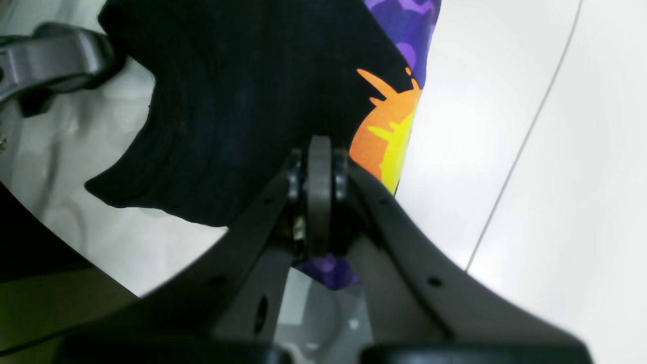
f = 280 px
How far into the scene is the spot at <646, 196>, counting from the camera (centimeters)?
Around 14.9 cm.
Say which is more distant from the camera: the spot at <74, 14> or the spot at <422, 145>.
The spot at <74, 14>.
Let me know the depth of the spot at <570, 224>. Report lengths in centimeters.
Around 15.9 cm.
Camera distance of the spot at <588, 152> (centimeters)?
Around 15.7 cm.
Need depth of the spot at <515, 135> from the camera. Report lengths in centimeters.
Around 16.9 cm.
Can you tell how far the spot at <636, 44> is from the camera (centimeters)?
Around 15.2 cm.
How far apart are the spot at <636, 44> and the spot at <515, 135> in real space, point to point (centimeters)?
Around 7.9 cm.
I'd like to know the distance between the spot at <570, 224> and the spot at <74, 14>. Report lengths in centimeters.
Around 48.8 cm.
